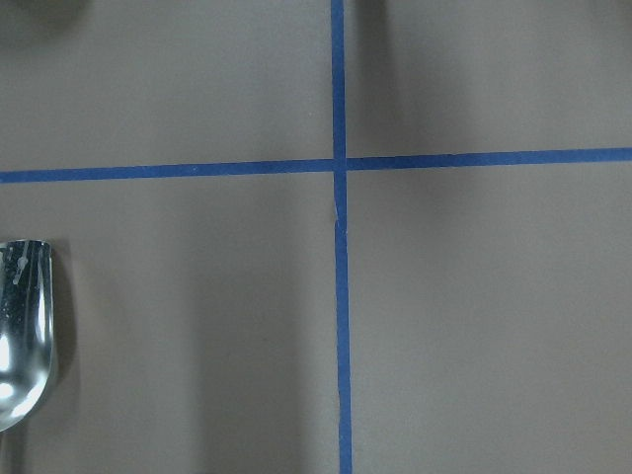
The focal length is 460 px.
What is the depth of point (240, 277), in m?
0.368
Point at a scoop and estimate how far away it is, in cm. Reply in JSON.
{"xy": [27, 348], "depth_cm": 35.7}
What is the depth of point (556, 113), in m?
0.349
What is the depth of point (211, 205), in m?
0.370
